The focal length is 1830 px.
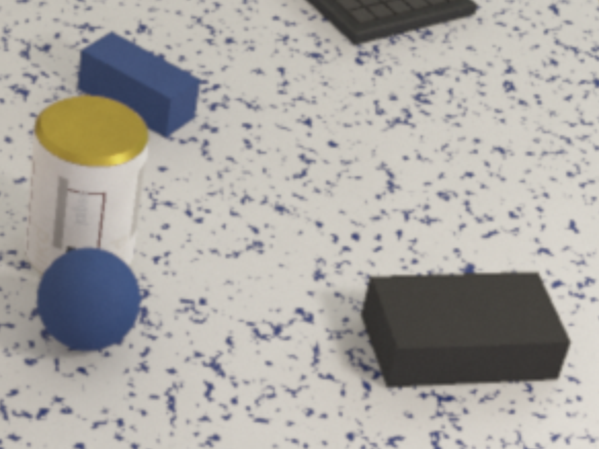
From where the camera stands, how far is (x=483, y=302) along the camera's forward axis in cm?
123.0

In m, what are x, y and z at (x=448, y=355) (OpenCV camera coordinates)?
(0.097, 0.086, 1.196)

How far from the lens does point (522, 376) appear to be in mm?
1226

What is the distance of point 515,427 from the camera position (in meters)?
1.196

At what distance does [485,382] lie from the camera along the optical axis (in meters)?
1.222

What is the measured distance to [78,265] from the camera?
1.151 m

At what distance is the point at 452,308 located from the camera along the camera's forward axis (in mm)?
1220

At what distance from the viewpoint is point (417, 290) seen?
1229mm

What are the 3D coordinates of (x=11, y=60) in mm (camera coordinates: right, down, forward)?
(-222, -126, 1422)

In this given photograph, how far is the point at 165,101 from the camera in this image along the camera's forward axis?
1.358m

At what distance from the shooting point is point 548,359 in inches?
48.07
